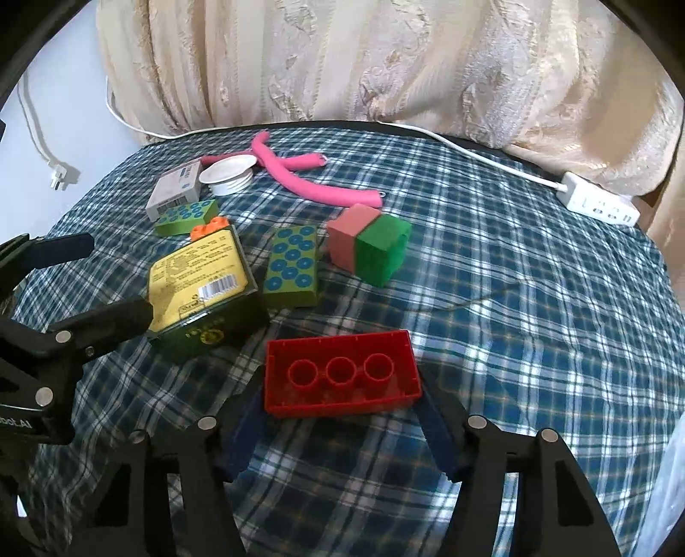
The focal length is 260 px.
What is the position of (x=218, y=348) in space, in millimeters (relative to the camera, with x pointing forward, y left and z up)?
(135, 71, -26)

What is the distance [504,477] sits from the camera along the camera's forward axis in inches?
1.86

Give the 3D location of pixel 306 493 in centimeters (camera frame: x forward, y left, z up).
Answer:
(9.2, 1.7, -8.4)

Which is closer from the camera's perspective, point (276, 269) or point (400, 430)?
point (400, 430)

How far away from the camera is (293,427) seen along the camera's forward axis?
0.366 feet

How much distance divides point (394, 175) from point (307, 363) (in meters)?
0.220

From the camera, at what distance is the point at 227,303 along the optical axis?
0.117 m

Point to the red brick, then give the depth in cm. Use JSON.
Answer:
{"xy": [340, 379], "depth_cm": 11.0}

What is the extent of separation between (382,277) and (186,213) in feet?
0.605

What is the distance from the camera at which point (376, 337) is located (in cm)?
11.3

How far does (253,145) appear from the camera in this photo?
260mm

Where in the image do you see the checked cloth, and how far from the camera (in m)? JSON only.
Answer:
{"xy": [535, 300], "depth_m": 0.150}

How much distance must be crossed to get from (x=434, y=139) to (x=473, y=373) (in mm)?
350

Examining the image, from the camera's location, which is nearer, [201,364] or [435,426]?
[435,426]

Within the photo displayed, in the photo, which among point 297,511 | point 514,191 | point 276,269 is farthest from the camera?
point 514,191

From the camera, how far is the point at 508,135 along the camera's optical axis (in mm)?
255

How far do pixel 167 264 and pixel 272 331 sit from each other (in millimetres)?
80

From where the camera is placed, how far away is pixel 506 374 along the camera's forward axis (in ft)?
0.398

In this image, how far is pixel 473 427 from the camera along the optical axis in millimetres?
69
